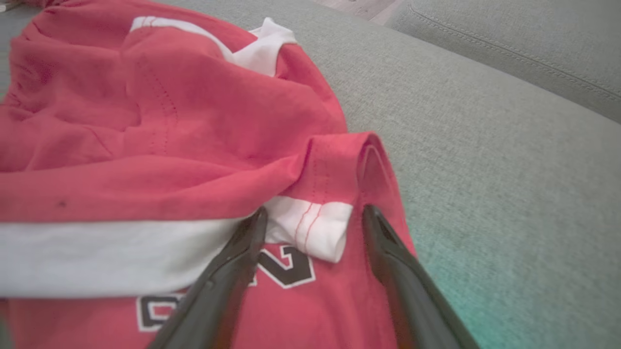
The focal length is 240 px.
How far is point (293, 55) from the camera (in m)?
0.12
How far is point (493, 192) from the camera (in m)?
0.12
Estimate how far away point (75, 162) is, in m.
0.10
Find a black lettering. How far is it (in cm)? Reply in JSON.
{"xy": [286, 269], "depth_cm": 8.8}
